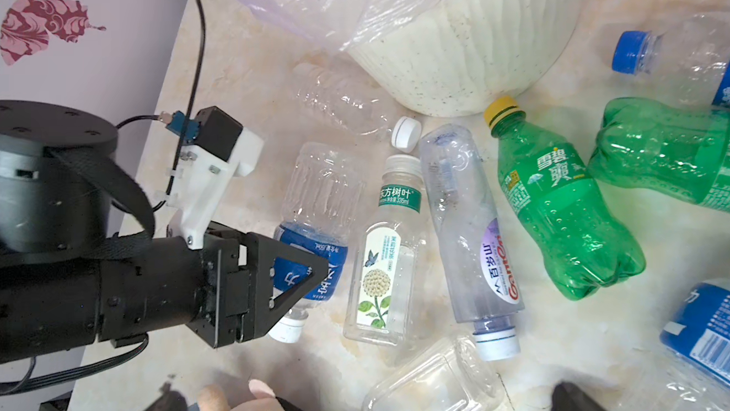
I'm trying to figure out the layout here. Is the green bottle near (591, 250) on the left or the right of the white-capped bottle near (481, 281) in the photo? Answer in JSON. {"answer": "right"}
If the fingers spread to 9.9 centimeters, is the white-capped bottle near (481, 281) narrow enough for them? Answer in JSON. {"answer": true}
